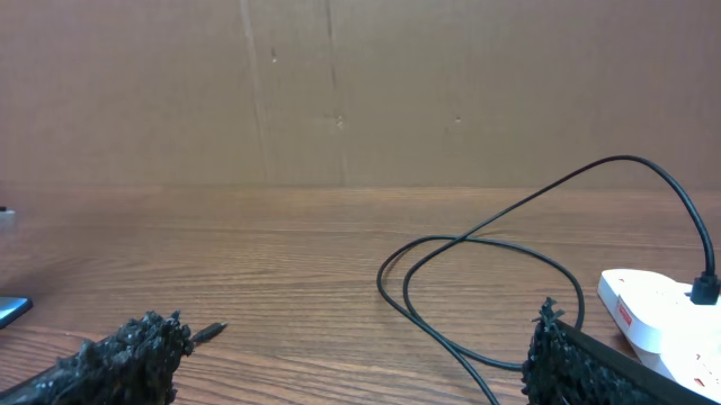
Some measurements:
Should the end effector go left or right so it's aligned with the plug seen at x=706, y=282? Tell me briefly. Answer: Right.
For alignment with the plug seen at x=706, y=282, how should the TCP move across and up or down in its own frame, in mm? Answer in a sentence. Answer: You'd move 245 mm right and 87 mm down.
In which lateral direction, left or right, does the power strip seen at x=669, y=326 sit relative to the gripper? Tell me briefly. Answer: Should be right.
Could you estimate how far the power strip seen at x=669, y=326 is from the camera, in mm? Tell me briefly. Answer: 254 mm from the camera.
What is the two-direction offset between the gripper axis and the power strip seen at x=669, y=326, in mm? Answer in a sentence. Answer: It's 219 mm right and 115 mm down.
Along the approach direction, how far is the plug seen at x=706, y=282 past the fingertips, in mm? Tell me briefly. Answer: Still 138 mm.
